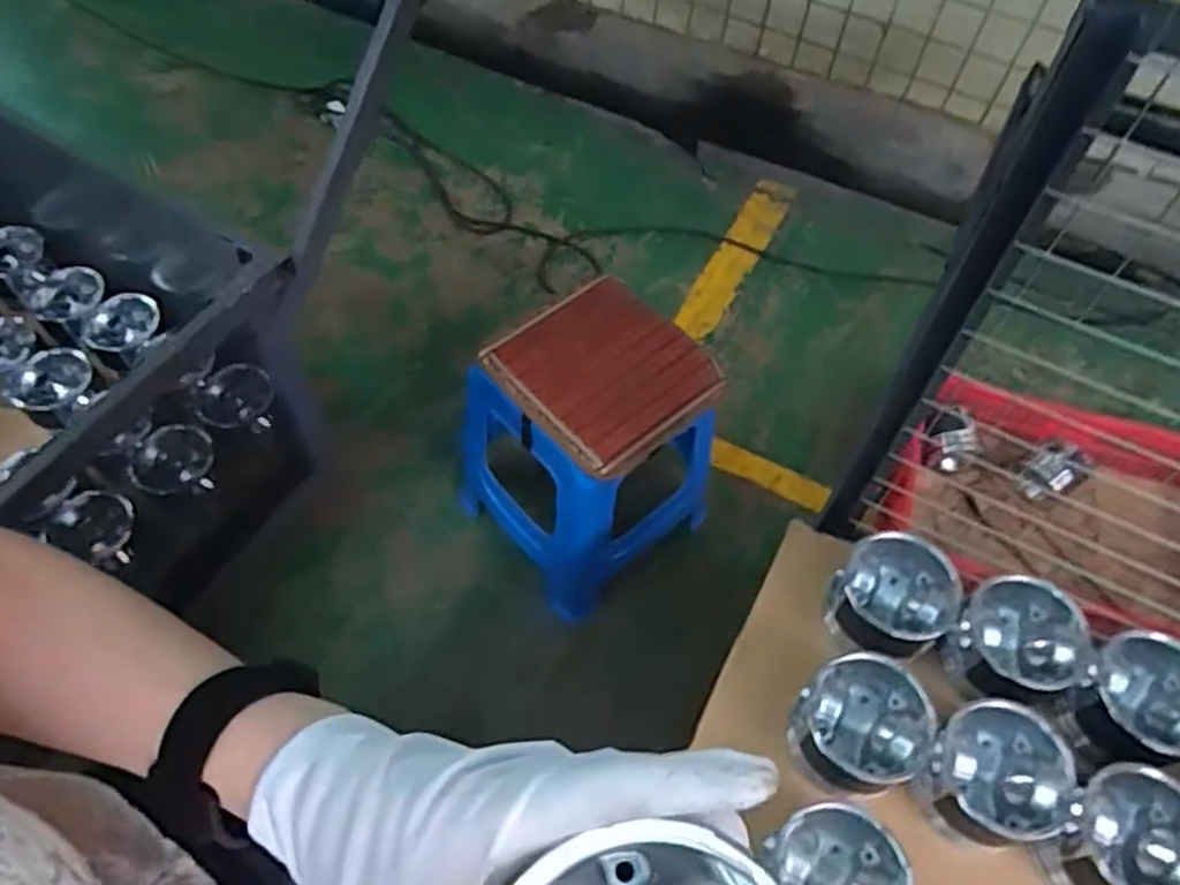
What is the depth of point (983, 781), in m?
0.690
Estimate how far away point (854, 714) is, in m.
0.700
